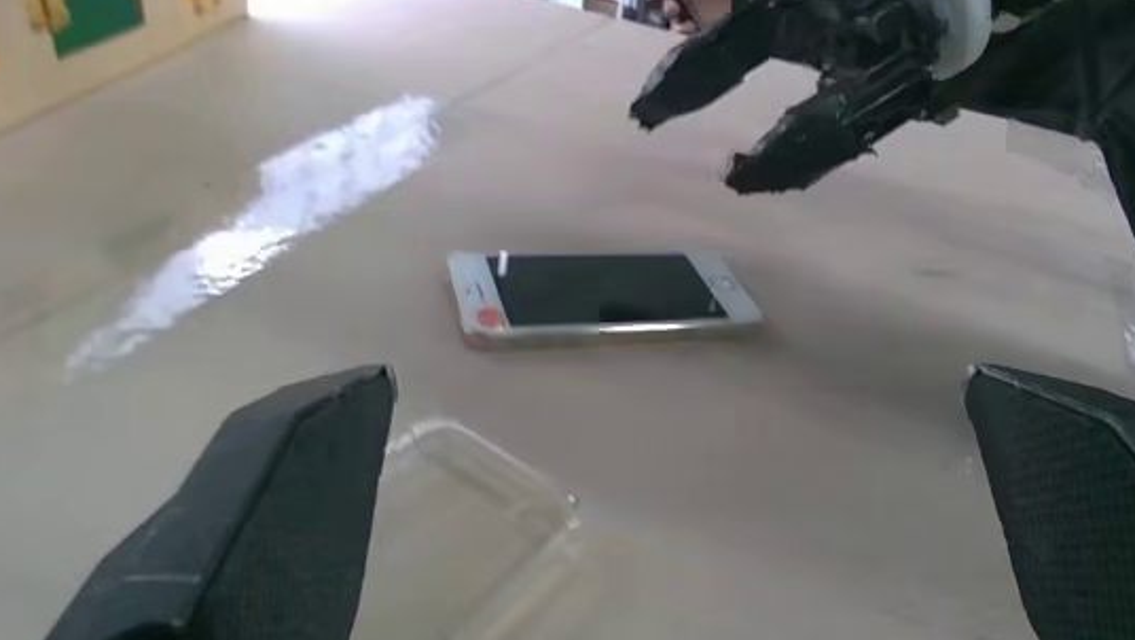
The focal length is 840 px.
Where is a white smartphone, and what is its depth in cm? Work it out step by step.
Pixel: (517, 297)
Edges: (456, 298), (750, 298)
Size in pixels = 750 - 456 = 294 px
Real size ≈ 11.4 cm
Depth = focal length * real size / size in pixels = 840 * 11.4 / 294 = 32.6 cm
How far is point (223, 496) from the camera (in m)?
0.066
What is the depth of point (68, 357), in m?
0.255
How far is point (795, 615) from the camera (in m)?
0.217
